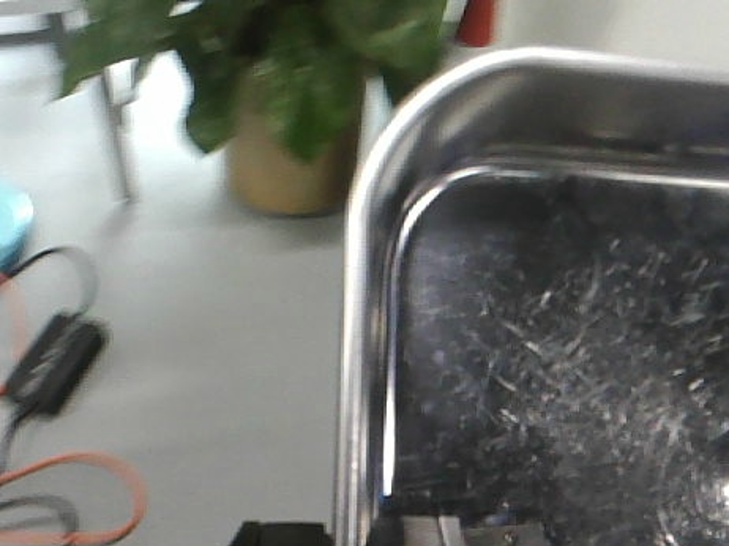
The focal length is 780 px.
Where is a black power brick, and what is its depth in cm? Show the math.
Position in the image: (67, 346)
Edge pixels: (23, 410), (83, 319)
Apparent size = √((83 − 23)² + (410 − 319)²) = 109 px
Actual size ≈ 18.2 cm
Distance = focal length × actual size ÷ apparent size = 780 × 18.2 ÷ 109 = 130.2 cm
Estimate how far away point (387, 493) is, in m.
0.191
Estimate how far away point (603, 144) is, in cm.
24.2
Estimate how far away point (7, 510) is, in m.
1.192
